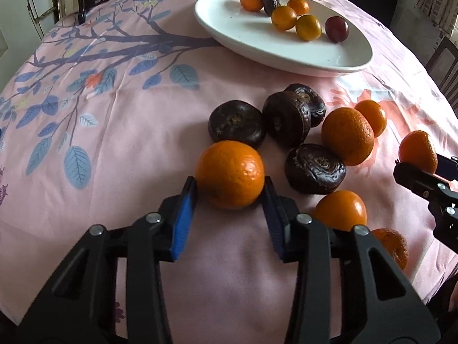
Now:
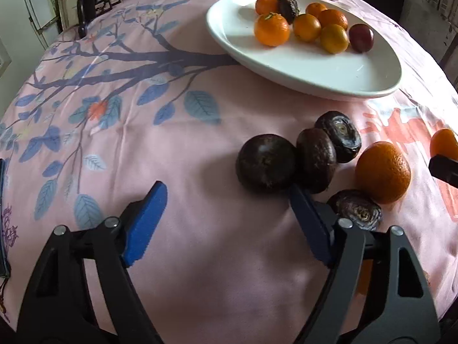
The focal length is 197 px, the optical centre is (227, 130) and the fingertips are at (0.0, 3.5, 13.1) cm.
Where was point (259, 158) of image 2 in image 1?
[228, 118]
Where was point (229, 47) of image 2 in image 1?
[211, 28]
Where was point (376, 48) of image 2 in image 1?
[350, 38]
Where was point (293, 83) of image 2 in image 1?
[263, 57]
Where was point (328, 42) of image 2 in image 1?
[302, 30]
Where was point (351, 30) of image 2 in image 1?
[327, 22]
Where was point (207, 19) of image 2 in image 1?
[195, 8]
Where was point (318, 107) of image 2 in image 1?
[287, 81]
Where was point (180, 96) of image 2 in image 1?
[167, 69]
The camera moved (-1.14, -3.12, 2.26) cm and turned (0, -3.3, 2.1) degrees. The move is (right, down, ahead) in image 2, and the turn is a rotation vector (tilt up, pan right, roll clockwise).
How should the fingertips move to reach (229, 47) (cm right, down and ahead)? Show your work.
Same point in image 1: (211, 28)
Lens distortion: too large to triangulate
Estimated depth ≈ 15.6 cm
Right of the camera ≈ 0.1 cm
Down from the camera ≈ -7.0 cm
From the fingertips = (right, down, depth) − fingertips = (0.1, -7.0, 15.6) − (0.0, 3.5, 13.1) = (0.1, -10.5, 2.5) cm
Between the fingers? no
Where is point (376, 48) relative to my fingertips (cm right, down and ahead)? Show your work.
Same point in image 1: (350, 38)
Lens distortion: too large to triangulate
Estimated depth ≈ 20.3 cm
Right of the camera ≈ 21.1 cm
Down from the camera ≈ -11.7 cm
From the fingertips = (right, down, depth) − fingertips = (21.1, -11.7, 20.3) − (0.0, 3.5, 13.1) = (21.1, -15.2, 7.2) cm
Between the fingers? no
